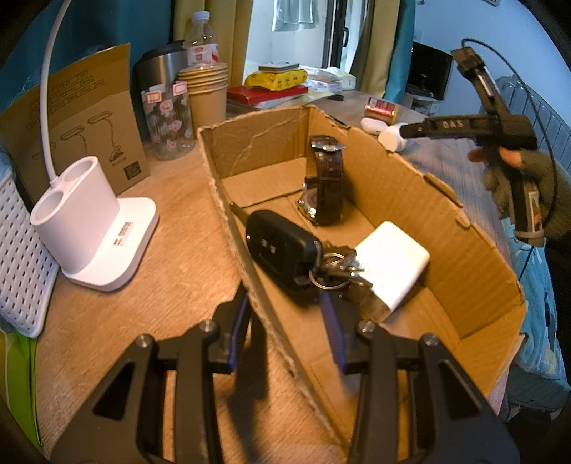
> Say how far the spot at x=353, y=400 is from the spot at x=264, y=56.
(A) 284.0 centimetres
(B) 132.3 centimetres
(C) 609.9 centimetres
(A) 284.0 centimetres
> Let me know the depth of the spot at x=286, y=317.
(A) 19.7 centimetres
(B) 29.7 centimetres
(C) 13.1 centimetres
(C) 13.1 centimetres
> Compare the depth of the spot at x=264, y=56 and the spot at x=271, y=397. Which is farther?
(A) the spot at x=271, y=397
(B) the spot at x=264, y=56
(B) the spot at x=264, y=56
